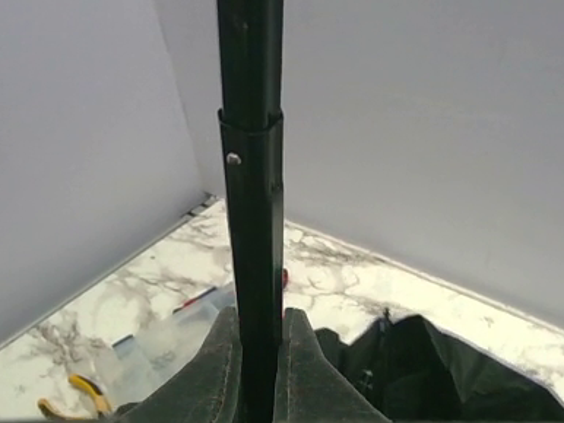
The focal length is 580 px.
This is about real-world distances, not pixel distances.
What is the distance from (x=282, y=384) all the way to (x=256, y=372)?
1.4cm

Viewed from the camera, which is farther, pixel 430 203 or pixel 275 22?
pixel 430 203

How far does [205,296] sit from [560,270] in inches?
16.25

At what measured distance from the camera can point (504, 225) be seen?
2.089ft

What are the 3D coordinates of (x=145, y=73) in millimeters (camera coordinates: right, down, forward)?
(-202, -203, 866)

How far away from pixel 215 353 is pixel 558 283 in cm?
61.2

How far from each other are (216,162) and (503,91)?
50.9cm

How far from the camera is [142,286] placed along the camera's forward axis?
0.81m

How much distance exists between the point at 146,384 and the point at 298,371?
565 millimetres

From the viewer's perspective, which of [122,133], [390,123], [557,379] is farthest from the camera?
[122,133]

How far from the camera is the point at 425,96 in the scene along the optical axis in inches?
24.51

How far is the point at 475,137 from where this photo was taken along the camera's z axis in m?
0.61

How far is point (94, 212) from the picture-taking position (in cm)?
86.3

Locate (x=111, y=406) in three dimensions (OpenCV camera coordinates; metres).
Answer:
(-0.191, 0.219, 0.633)

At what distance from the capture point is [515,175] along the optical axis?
598mm

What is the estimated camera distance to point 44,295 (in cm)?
83.3

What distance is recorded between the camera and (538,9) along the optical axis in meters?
0.50

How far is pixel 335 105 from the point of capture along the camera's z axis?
718mm

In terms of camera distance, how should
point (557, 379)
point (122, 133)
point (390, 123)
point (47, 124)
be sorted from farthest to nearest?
1. point (122, 133)
2. point (47, 124)
3. point (390, 123)
4. point (557, 379)

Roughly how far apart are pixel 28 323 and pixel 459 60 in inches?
26.42

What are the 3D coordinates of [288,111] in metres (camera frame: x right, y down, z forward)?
(0.009, -0.133, 0.778)

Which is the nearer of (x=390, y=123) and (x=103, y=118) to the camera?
(x=390, y=123)

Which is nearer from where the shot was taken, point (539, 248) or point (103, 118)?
point (539, 248)
